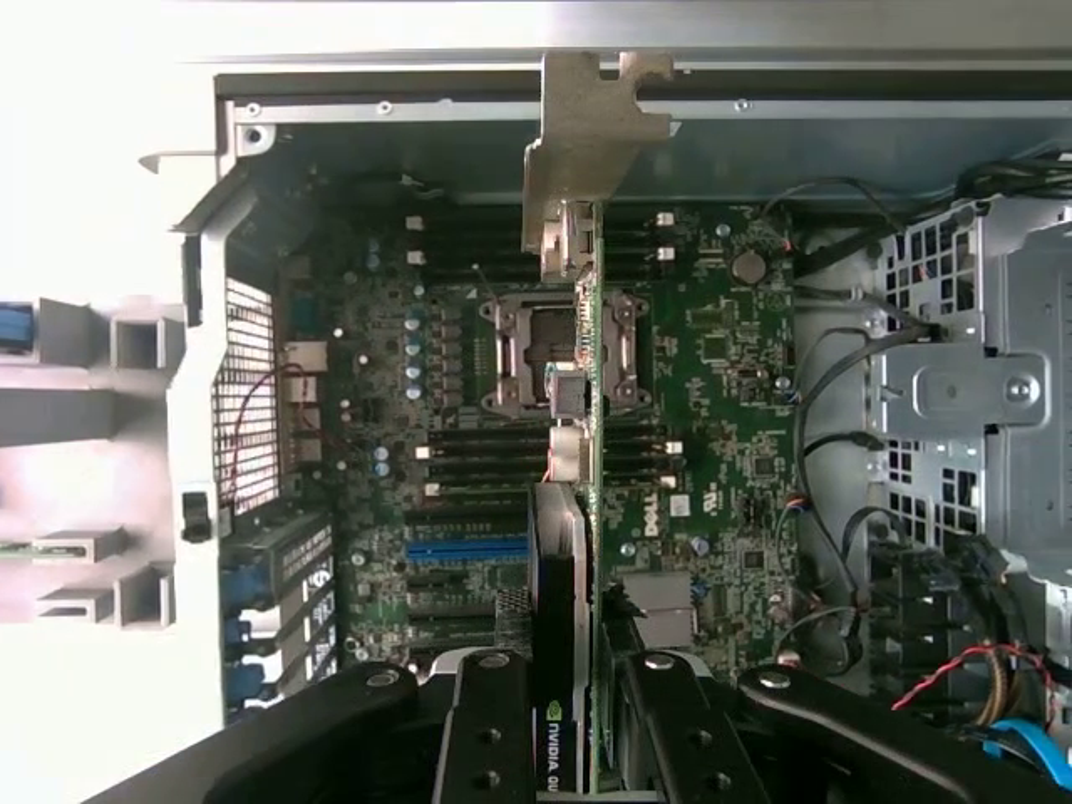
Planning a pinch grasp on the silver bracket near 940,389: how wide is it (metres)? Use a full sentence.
For the silver bracket near 940,389, the width is 0.048 m.

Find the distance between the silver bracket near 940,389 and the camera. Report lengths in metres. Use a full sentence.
Looking through the camera, the silver bracket near 940,389 is about 0.331 m away.

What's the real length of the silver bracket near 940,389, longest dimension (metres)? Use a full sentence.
End to end, the silver bracket near 940,389 spans about 0.085 m.

